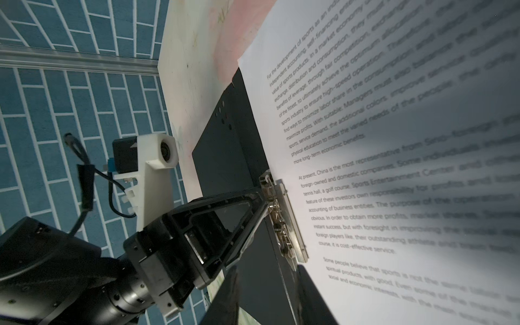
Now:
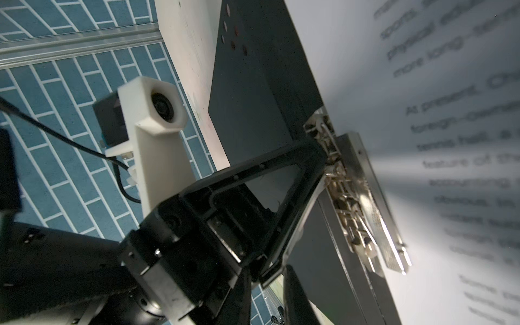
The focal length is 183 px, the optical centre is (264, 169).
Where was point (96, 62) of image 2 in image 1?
[86, 79]
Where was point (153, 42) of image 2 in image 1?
[148, 75]
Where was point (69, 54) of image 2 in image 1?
[60, 67]
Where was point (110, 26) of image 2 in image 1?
[111, 54]
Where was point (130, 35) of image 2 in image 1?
[128, 65]
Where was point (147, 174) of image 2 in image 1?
moved
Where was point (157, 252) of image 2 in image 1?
moved
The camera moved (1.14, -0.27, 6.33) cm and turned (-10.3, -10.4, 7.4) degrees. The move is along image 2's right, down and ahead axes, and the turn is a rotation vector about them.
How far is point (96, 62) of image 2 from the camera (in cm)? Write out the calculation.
Same point in image 1: (86, 79)
Lens distortion: small, but non-square pixels can throw off triangulation
Estimated depth ≈ 46.1 cm
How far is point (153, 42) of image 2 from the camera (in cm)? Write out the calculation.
Same point in image 1: (148, 75)
Lens distortion: small, but non-square pixels can throw off triangulation
Estimated depth ≈ 50.6 cm
